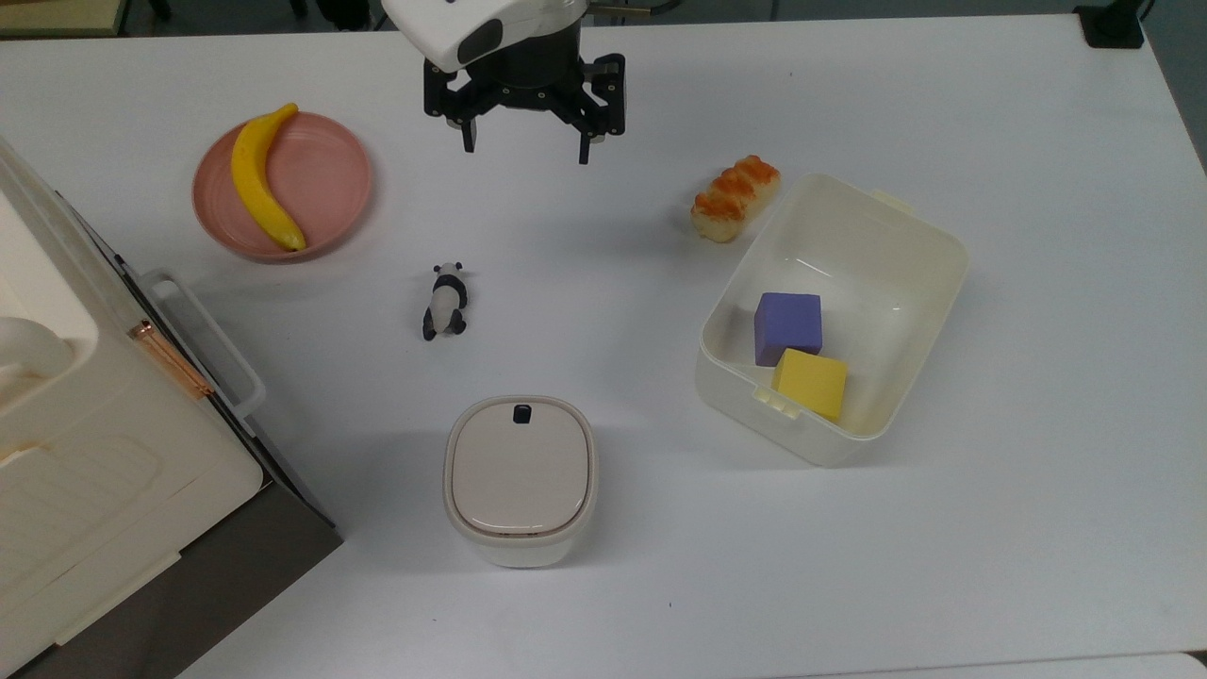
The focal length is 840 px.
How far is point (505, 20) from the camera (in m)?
0.49
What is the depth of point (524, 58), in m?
0.54
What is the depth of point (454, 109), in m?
0.64
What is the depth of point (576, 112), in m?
0.63
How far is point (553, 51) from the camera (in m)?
0.55
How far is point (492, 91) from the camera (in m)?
0.60
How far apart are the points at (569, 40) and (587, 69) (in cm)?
5.4
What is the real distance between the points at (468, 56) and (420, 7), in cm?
3.7
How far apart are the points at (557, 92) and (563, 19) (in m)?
0.10
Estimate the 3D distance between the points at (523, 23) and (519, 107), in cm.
12.8
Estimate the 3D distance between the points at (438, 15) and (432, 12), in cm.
0.5
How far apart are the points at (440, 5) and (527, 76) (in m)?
0.09
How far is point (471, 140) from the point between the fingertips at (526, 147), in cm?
4.5
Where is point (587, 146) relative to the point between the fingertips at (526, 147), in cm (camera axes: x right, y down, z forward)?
5.1, 0.4, -1.9
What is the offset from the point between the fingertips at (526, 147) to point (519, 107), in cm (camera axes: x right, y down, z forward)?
0.0, -1.6, -6.3
